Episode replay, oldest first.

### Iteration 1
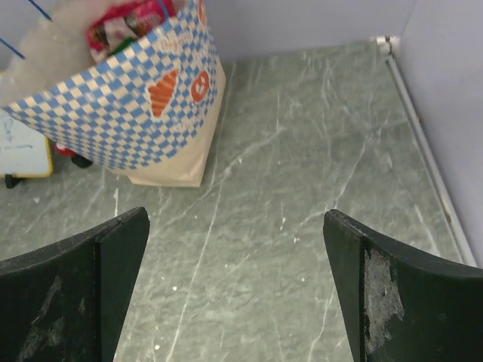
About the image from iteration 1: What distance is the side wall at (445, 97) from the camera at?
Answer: roughly 53.4 cm
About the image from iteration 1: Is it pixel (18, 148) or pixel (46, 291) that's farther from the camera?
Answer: pixel (18, 148)

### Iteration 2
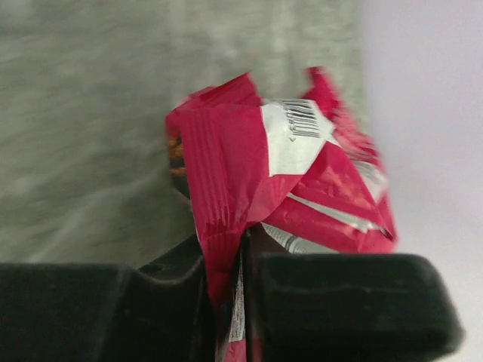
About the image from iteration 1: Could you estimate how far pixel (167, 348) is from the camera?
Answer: roughly 48.4 cm
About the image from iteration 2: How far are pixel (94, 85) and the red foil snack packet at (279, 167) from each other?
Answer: roughly 10.4 cm
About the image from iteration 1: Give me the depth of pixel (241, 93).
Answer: roughly 65.8 cm
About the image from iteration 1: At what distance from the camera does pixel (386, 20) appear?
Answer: roughly 63.1 cm
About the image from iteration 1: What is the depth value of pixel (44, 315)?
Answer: roughly 7.3 cm
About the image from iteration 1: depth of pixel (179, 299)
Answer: roughly 51.1 cm
